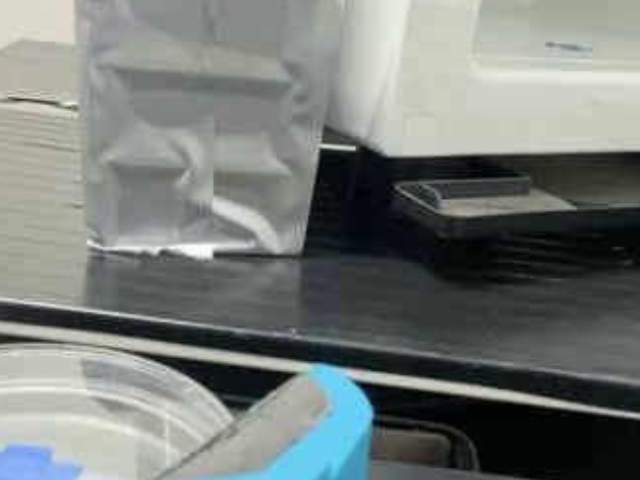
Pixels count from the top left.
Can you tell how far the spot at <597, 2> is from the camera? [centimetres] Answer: 61.7
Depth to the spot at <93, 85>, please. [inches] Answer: 12.4
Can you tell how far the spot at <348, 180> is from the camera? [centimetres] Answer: 43.5
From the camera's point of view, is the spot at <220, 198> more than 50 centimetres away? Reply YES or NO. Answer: NO
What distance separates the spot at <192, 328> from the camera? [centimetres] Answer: 28.9
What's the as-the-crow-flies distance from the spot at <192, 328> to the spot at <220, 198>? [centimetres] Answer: 6.7
